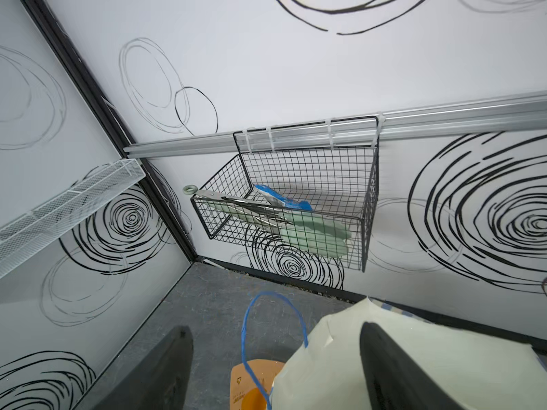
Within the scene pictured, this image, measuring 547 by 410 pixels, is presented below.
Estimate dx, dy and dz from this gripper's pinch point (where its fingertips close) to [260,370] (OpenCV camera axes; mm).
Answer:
(-25, 253, 355)

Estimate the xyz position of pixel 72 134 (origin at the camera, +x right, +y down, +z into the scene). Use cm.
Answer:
(-51.0, -16.7, 58.3)

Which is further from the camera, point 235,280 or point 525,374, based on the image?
point 235,280

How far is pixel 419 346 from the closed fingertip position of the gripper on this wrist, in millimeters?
253

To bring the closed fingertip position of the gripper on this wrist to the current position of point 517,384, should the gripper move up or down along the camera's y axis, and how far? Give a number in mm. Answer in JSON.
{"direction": "down", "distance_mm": 100}

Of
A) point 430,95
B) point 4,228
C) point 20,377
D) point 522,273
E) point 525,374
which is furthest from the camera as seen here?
point 20,377

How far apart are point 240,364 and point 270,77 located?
57.2cm

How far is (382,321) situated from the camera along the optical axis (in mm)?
287

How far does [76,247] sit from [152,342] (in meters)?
0.31

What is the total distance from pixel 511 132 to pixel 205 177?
1.969ft

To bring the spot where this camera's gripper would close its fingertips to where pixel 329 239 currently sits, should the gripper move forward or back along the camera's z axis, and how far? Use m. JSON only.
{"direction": "forward", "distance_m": 0.207}

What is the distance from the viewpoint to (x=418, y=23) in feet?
0.89

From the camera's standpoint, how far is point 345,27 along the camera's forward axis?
0.997 feet

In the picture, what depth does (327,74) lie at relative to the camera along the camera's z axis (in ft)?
1.14

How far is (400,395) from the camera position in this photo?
0.07 meters

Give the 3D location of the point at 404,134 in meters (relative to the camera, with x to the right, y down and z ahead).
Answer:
(0.181, -0.091, 0.315)

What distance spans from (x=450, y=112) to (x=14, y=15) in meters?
0.85

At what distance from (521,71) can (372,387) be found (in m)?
0.36

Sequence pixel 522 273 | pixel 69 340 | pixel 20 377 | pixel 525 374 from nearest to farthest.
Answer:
pixel 525 374 < pixel 522 273 < pixel 20 377 < pixel 69 340

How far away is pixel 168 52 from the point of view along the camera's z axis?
0.45 meters

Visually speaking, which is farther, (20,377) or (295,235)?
(20,377)

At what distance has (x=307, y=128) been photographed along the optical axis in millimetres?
373

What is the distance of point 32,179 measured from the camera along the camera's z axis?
0.53 meters

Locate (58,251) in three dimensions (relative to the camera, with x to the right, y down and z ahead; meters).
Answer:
(-0.534, 0.109, 0.573)

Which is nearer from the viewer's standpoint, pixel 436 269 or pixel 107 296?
pixel 436 269

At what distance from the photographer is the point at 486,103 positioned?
26.8 cm

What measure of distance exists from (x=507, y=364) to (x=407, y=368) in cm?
25.3
